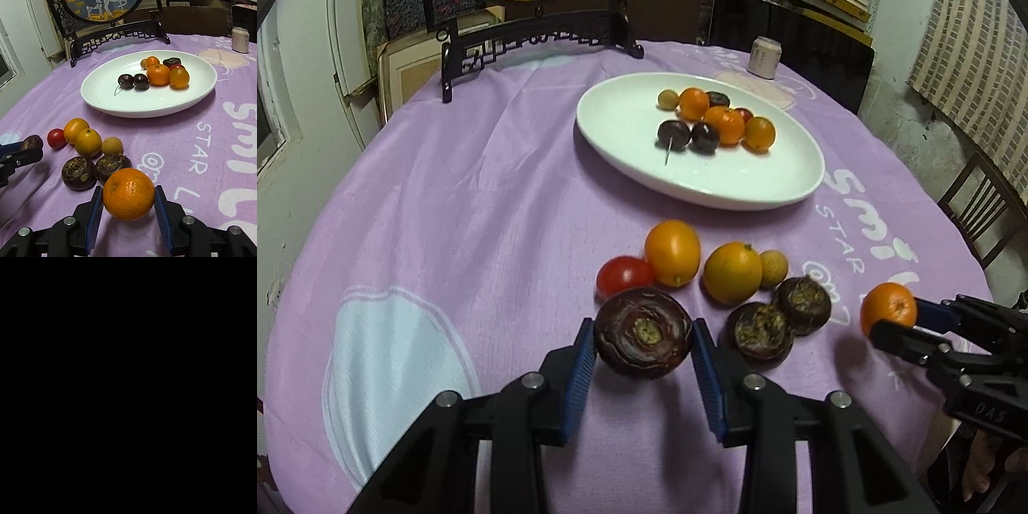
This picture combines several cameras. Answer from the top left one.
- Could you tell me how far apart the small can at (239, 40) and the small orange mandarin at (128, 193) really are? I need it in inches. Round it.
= 23
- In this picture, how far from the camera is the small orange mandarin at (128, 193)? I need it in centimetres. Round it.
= 10
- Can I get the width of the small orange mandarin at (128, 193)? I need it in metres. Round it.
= 0.04
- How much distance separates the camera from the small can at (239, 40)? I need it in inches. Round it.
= 13
